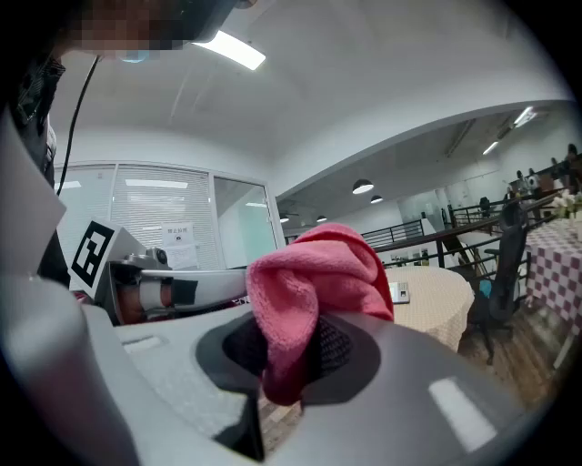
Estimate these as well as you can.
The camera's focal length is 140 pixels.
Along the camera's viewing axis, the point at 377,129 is 4.5 feet out.
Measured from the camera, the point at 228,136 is 6.6 feet away.
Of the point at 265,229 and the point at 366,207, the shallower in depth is the point at 265,229.
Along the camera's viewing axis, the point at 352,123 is 5.2 feet out.
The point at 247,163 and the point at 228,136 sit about 2.0 feet from each other.
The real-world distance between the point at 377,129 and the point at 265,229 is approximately 7.4 feet.
